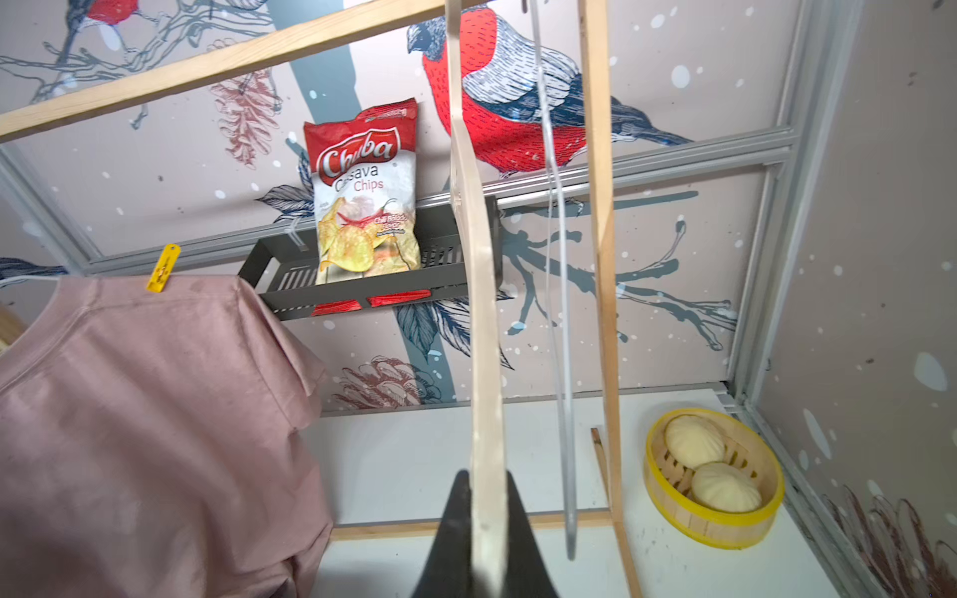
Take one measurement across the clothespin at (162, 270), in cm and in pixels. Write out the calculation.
True size ≈ 5.7 cm
Edge pixels: (153, 291), (175, 244)
Size in pixels = √((175 − 153)² + (291 − 244)²) = 52 px
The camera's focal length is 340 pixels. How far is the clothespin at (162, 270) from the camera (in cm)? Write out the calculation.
Distance from the camera = focal length × true size / size in pixels = 340 × 5.7 / 52 = 37.3 cm
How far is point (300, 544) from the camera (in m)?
0.515
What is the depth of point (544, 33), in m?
0.441
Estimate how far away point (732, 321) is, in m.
0.630
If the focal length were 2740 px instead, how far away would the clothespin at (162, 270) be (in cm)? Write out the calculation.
Distance from the camera = focal length × true size / size in pixels = 2740 × 5.7 / 52 = 300.3 cm
